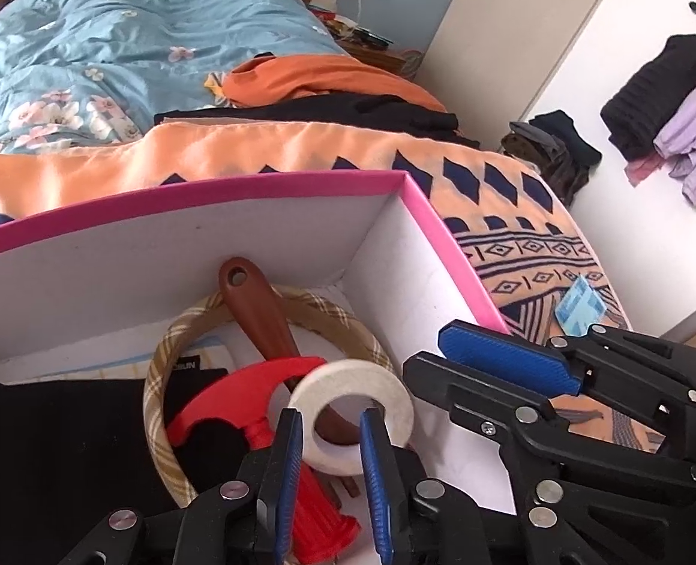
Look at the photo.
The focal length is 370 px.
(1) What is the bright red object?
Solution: A toy hammer
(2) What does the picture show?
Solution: A gripper with blue-padded jaws reaches into an open box of assorted items on a bed, with clothes lying around the room.
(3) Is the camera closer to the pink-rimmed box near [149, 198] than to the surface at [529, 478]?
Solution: no
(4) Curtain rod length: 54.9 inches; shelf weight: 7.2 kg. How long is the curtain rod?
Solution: The curtain rod is 54.9 inches long.
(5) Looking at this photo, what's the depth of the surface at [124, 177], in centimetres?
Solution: 27.2 cm
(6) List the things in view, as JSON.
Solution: ["box", "toy hammer", "white ring", "plaid hoop", "brown handle", "black cloth", "bed", "floral bedding", "patterned orange cloth", "clothes", "gripper"]
